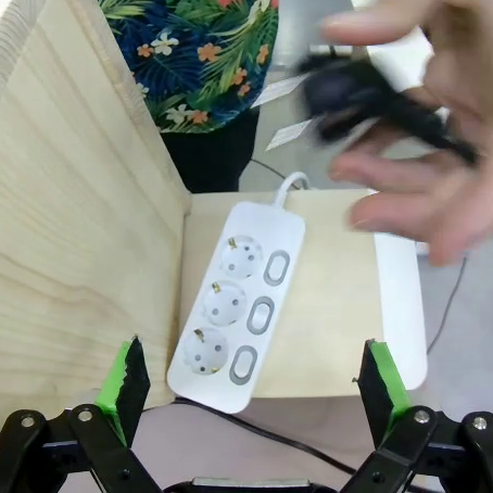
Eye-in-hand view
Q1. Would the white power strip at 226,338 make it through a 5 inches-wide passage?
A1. Yes

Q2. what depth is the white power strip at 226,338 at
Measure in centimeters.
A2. Approx. 30.6 centimeters

